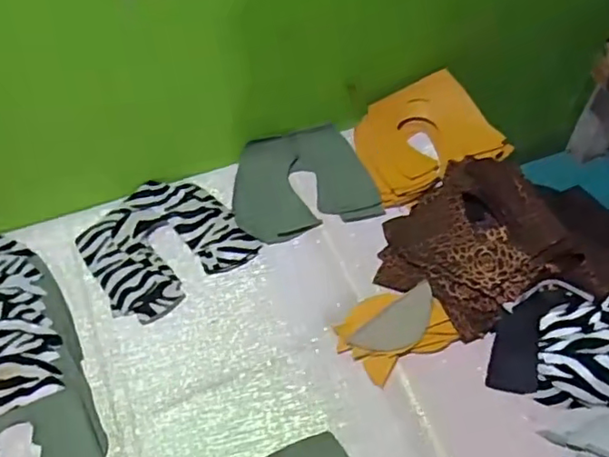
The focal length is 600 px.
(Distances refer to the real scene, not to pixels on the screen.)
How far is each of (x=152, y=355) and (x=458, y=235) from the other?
0.343m

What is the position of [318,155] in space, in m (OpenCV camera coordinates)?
(0.017, -0.091, 0.747)

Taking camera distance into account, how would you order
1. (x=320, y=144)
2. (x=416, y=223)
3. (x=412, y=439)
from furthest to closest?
(x=320, y=144) > (x=416, y=223) > (x=412, y=439)

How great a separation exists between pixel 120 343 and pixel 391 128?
40.7 centimetres

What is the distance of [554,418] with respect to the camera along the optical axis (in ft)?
1.823

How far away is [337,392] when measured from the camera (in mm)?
577

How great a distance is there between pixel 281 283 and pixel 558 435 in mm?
307

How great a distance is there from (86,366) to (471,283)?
0.396 meters

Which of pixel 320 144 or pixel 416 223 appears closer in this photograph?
pixel 416 223

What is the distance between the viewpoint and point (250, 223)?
68.7cm

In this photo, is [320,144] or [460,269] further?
[320,144]

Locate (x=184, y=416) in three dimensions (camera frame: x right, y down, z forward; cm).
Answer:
(-11.5, 18.0, 57.1)

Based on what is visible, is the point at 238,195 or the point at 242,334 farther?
the point at 238,195

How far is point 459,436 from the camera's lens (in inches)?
21.86

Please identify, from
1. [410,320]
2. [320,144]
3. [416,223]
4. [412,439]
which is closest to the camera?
[412,439]

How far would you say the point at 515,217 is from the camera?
0.648m

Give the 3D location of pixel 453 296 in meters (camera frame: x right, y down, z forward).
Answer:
(0.154, 0.070, 0.616)

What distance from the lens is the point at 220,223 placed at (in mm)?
683

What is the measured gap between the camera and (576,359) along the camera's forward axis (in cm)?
56.2

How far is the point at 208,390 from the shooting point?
0.587 meters

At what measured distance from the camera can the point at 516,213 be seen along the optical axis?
2.130 ft

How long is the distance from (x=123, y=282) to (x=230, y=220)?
135mm

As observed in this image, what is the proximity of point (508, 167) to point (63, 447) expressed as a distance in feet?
1.765
